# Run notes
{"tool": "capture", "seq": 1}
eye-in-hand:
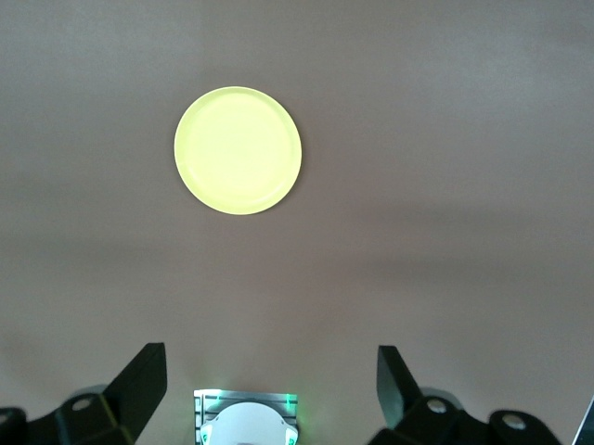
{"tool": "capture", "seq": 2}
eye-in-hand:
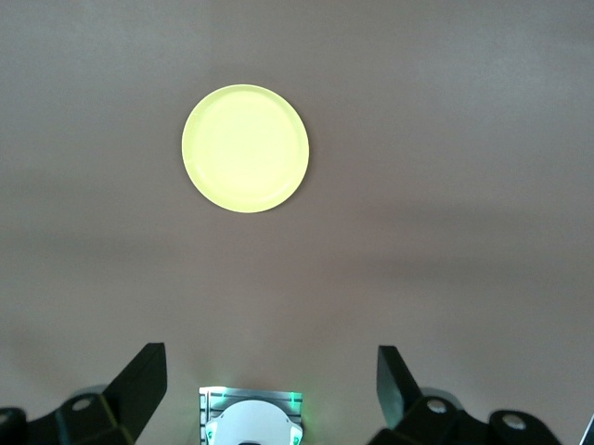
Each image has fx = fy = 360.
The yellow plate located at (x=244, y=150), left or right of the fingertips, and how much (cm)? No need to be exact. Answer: Left by 7 cm.
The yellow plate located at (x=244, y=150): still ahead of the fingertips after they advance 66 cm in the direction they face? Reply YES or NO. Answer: NO.
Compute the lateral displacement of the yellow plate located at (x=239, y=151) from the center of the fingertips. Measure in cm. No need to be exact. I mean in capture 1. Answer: Left by 8 cm.
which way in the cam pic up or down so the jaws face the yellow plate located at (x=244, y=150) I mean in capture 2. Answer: Up.
